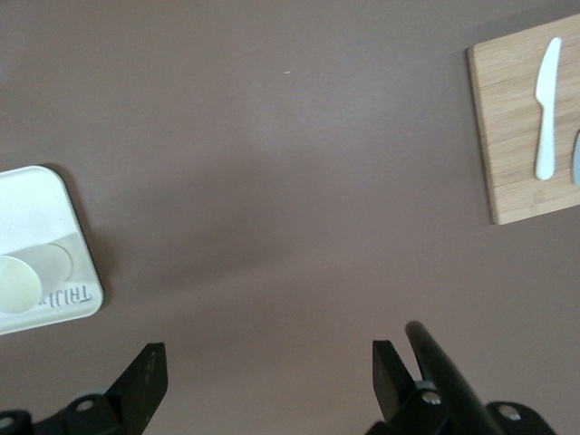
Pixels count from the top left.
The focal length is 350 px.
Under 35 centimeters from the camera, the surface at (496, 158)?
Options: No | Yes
No
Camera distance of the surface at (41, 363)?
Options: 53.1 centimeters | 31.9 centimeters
53.1 centimeters
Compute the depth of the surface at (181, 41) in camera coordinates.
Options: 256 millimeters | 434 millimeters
434 millimeters
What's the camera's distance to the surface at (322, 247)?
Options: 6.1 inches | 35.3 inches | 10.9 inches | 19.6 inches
19.6 inches
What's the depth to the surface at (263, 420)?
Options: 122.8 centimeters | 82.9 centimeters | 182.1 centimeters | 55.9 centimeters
55.9 centimeters
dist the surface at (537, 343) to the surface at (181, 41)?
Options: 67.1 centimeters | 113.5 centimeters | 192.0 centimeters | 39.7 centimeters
67.1 centimeters
